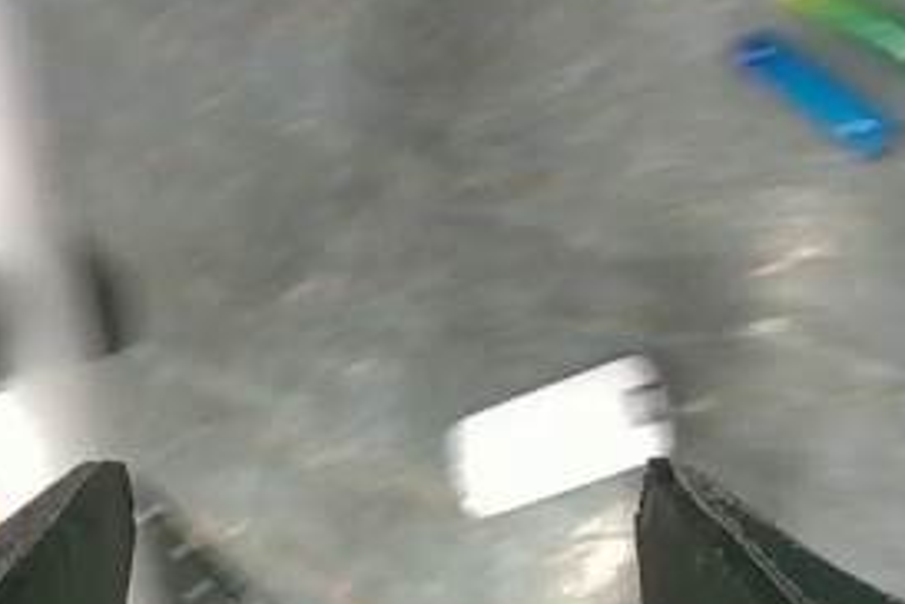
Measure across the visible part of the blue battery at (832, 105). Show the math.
True size: about 4.4 cm
Endpoints: (742, 37), (886, 145)
Apparent size = sqrt((886 - 742)^2 + (145 - 37)^2) = 180 px
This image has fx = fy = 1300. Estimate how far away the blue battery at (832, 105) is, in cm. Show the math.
Distance from the camera = focal length * true size / apparent size = 1300 * 4.4 / 180 = 31.8 cm
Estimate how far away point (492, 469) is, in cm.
35.0
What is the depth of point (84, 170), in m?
0.445
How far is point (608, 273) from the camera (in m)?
0.339
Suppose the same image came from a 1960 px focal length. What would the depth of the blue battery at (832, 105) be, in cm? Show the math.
Distance from the camera = focal length * true size / apparent size = 1960 * 4.4 / 180 = 47.9 cm
